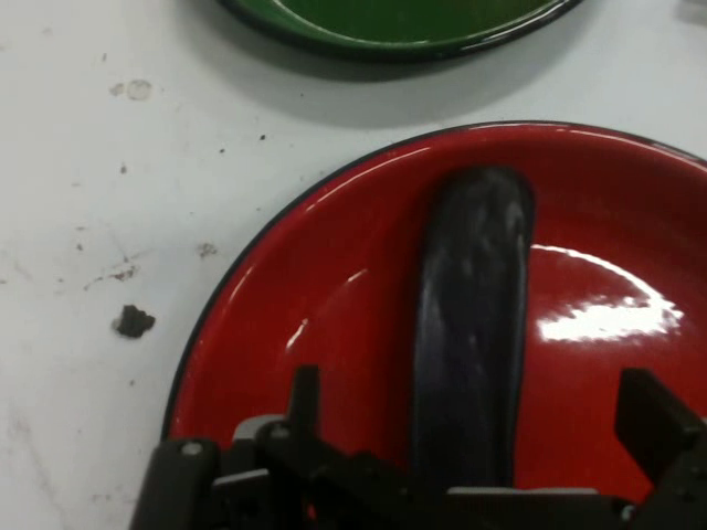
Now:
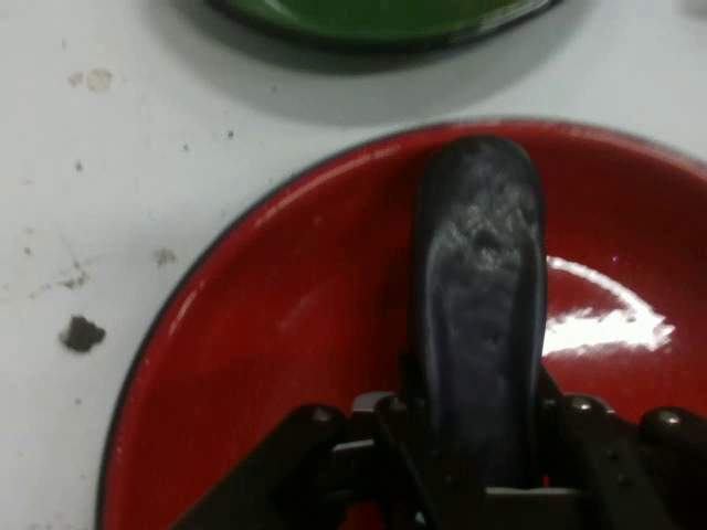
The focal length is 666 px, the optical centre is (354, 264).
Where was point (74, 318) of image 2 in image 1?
[126, 307]
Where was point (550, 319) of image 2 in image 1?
[567, 306]
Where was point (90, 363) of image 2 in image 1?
[142, 348]
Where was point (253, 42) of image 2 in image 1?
[281, 51]
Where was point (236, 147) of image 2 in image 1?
[268, 149]
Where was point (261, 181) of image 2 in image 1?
[292, 180]
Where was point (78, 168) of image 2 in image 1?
[123, 171]
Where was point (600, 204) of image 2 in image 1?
[607, 197]
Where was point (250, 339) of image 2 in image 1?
[290, 324]
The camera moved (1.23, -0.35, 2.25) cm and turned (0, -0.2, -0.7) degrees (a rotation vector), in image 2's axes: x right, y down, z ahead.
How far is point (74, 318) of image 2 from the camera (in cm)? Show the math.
Match in image 1: (126, 307)
Lens distortion: small
Corrected for the turn = (126, 307) rotated by (0, 0.2, 0.7) degrees = (128, 304)
Parallax in x = 128 - 74 = 54 px
Pixels from centre = 128 - 354 = -226 px
Depth = (focal length * move right - pixels from centre * move ahead) / parallax = (666 * 1.23 - (-226) * 2.25) / 54 = (819.18 - (-508.5)) / 54 = 1327.68 / 54 = 24.6 cm
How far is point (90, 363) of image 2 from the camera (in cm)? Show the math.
Match in image 1: (142, 348)
Lens distortion: small
Corrected for the turn = (142, 348) rotated by (0, 0.2, 0.7) degrees = (144, 345)
Parallax in x = 144 - 90 = 54 px
Pixels from centre = 144 - 354 = -210 px
Depth = (focal length * move right - pixels from centre * move ahead) / parallax = (666 * 1.23 - (-210) * 2.25) / 54 = (819.18 - (-472.5)) / 54 = 1291.68 / 54 = 23.9 cm
